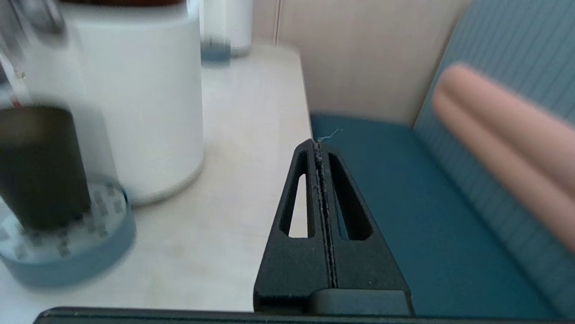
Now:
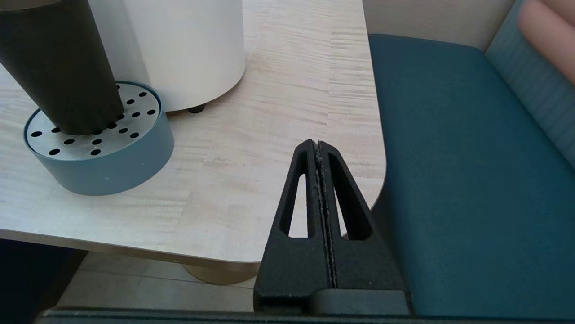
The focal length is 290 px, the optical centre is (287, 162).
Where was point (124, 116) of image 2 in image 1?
[91, 211]
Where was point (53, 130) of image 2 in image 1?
[21, 233]
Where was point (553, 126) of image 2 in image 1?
[470, 189]
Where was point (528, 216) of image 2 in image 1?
[459, 272]
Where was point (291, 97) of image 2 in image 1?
[244, 185]
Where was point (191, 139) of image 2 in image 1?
[153, 230]
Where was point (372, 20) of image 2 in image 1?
[317, 100]
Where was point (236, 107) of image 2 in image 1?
[195, 197]
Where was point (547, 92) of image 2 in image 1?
[461, 161]
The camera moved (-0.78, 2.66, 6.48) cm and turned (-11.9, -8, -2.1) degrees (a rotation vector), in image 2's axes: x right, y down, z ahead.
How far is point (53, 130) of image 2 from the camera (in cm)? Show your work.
In image 1: (21, 233)
Lens distortion: small
Corrected for the turn = (21, 233) rotated by (11.9, 8, 2.1) degrees = (91, 159)
Disparity in x = 91 - 53 = 38 px
Pixels from centre = 91 - 287 = -196 px
Depth = (focal length · move right - pixels from centre · move ahead) / disparity = (290 · (-0.78) - (-196) · 6.48) / 38 = (-226.2 - (-1270.08)) / 38 = 1043.88 / 38 = 27.5 cm
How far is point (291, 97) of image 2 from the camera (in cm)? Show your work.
In image 1: (244, 185)
Lens distortion: small
Corrected for the turn = (244, 185) rotated by (11.9, 8, 2.1) degrees = (285, 124)
Disparity in y = 124 - 97 = 27 px
Pixels from centre = 124 - 162 = -38 px
Depth = (focal length · move down - pixels from centre · move ahead) / disparity = (290 · 2.66 - (-38) · 6.48) / 27 = (771.4 - (-246.24)) / 27 = 1017.64 / 27 = 37.7 cm
